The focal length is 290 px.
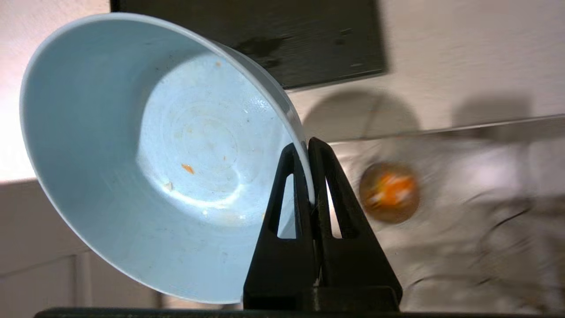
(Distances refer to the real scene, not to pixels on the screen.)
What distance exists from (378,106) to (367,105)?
0.042 feet

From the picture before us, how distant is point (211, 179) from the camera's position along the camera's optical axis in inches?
9.04

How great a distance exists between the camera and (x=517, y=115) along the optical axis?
11.24 inches

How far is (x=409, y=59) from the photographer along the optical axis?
12.41 inches

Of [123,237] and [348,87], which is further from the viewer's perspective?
[348,87]

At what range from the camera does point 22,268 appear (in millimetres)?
797

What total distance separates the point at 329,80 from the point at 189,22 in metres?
0.214

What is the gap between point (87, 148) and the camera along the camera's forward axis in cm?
20.8

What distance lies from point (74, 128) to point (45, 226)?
3.004 ft

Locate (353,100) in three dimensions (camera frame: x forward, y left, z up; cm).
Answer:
(33.2, -8.0, 7.0)

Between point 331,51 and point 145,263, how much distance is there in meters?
0.290

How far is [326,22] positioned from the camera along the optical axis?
0.339 metres

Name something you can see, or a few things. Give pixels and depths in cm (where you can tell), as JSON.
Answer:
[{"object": "dish", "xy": [154, 154], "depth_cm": 23.2}, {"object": "trash bin", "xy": [388, 192]}]

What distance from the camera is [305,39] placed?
0.346 m

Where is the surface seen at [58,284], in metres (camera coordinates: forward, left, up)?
(0.888, 0.712, -0.386)

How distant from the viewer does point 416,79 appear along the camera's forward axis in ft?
1.027

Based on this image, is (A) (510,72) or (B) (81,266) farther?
(B) (81,266)

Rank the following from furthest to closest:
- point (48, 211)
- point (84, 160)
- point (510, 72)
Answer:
point (48, 211) > point (510, 72) > point (84, 160)
